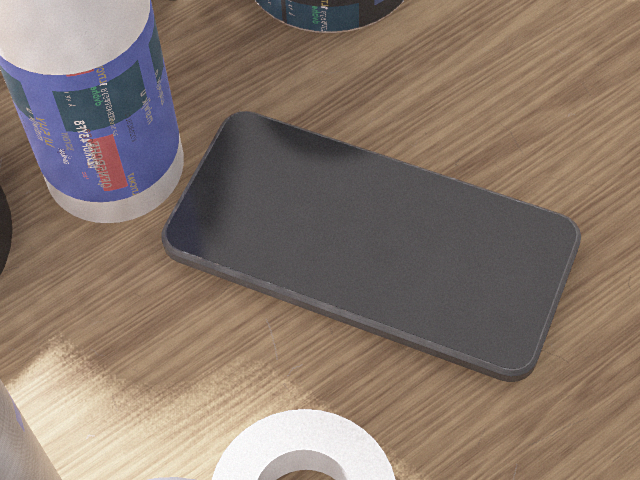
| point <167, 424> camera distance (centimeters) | 42.2 |
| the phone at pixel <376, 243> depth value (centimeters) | 44.7 |
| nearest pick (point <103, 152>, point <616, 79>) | point <103, 152> |
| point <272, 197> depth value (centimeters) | 45.8 |
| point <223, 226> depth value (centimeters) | 45.2 |
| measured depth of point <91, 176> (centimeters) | 43.6 |
